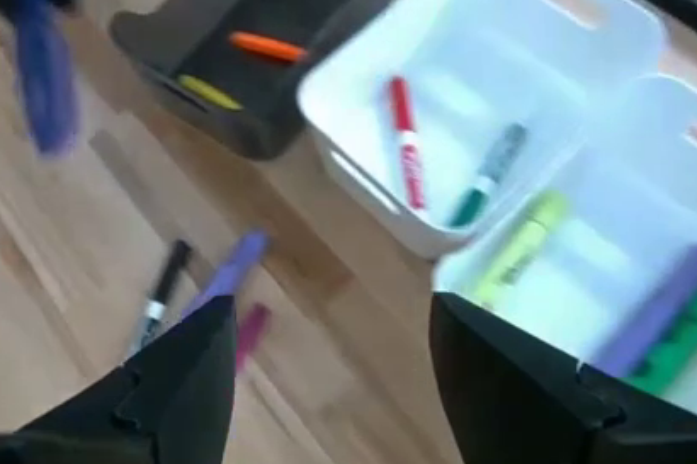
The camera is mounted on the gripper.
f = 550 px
Question: If a robot mixed up left and right and fetched what it thought was the left one of the purple highlighter at pixel x=619, y=357 and the red marker at pixel x=400, y=90 in this image, which would it bring, the purple highlighter at pixel x=619, y=357 or the red marker at pixel x=400, y=90?
Answer: The purple highlighter

Question: Discarding the one that sits higher in the picture, which of the purple highlighter at pixel x=619, y=357 or the yellow highlighter at pixel x=521, y=248 is kept?
Answer: The purple highlighter

Question: To bring the orange marker at pixel x=249, y=41 and the gripper together by moving only the orange marker at pixel x=249, y=41, which way should it go in the camera view: left or right?
Answer: Right

Question: If someone pokes the right side of the yellow highlighter at pixel x=521, y=248 from the camera's perspective, does it slide closer or farther with respect to the red marker at pixel x=400, y=90?
Answer: Closer

Question: With x increasing rightward, is the step dx from the image centre to the yellow highlighter at pixel x=521, y=248 positive?
Answer: Yes

Question: Split the photo with one vertical cut so the purple highlighter at pixel x=619, y=357 and the orange marker at pixel x=249, y=41 land in different parts: is the orange marker at pixel x=249, y=41 in the left or right part?
Answer: Left

